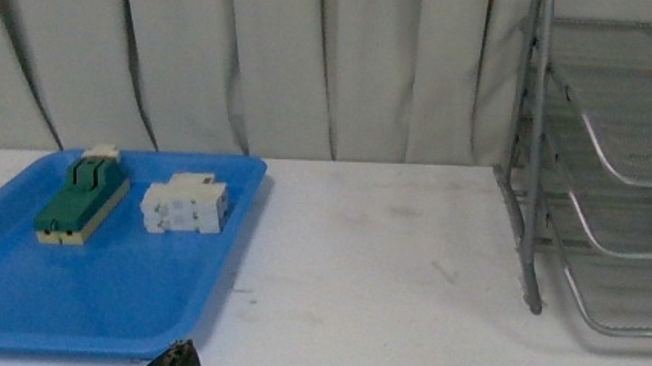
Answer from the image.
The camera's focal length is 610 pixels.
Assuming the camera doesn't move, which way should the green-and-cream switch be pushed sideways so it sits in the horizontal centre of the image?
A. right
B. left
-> A.
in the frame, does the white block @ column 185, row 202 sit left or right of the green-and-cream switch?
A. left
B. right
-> B.
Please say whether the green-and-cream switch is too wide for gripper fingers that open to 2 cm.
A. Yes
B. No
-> A.
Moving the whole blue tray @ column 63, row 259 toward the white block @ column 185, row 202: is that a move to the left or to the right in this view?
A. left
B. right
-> B.
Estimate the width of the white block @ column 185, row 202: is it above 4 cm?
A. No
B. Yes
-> B.
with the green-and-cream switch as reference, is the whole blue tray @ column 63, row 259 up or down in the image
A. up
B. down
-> B.
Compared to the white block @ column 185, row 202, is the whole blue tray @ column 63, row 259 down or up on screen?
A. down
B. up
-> A.
